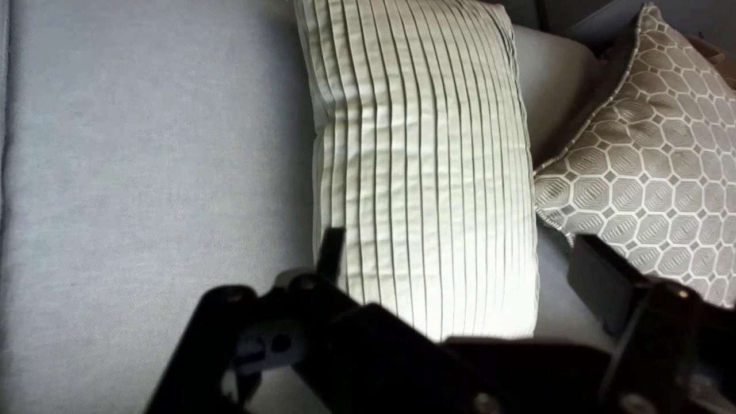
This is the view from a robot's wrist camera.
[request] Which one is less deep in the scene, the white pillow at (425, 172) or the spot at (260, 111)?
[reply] The white pillow at (425, 172)
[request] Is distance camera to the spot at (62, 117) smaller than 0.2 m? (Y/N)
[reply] N
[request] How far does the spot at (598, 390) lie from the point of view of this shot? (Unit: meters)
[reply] 0.082 m
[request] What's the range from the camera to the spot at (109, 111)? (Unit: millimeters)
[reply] 384 mm
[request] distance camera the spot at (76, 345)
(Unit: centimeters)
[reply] 34.0 cm
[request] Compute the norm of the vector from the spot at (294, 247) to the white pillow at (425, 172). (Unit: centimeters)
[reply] 15.7 cm
